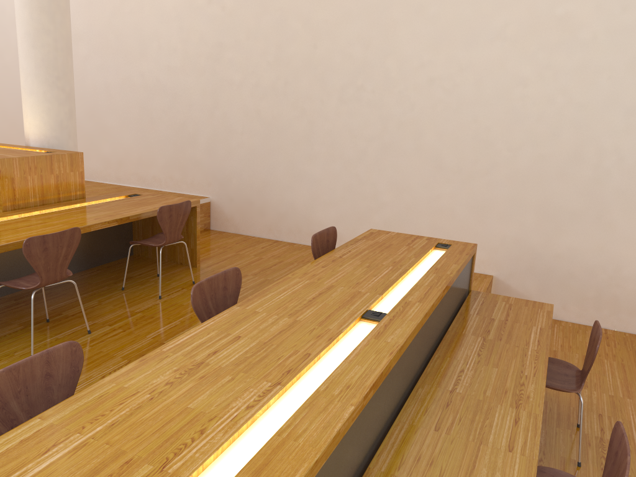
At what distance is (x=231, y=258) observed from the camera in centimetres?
524

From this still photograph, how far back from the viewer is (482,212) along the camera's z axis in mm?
5045

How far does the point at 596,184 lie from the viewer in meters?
4.61

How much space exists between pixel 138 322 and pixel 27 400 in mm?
2056

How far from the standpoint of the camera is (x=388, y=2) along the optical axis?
16.5ft

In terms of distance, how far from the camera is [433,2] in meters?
4.86

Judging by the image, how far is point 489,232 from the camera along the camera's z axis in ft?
16.6

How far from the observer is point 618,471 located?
1.91 meters

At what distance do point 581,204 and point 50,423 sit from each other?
444 cm

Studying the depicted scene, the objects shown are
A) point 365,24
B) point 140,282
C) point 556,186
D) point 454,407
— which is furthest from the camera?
point 365,24

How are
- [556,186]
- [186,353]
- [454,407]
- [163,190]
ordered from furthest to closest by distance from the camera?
[163,190] → [556,186] → [454,407] → [186,353]

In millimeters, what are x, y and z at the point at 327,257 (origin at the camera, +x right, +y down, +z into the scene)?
(52, 110, 3205)

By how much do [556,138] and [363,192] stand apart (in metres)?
1.81

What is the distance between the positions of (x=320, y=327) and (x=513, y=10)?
3.68 m

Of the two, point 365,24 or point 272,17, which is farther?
point 272,17

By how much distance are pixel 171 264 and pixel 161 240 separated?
2.29 ft

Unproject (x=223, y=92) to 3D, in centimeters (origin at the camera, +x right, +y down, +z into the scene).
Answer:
(-102, -157, 592)

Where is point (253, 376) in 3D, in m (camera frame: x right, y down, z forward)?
(-0.21, 0.45, 1.78)

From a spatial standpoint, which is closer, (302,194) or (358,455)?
(358,455)

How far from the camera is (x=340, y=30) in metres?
5.26

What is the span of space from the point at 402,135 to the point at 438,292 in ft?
9.21

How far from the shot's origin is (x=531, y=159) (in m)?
4.78

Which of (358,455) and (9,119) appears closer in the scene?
(358,455)
